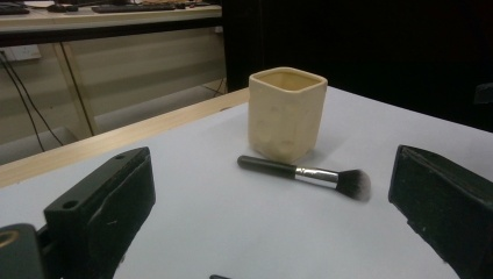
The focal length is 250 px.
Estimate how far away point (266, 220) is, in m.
0.266
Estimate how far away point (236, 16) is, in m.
1.233
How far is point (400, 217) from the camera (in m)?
0.273
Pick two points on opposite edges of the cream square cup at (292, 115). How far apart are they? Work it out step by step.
Actual size: about 9.6 cm
Opposite edges: (249, 107), (320, 121)
Apparent size = sqrt((320 - 249)^2 + (121 - 107)^2) = 72 px
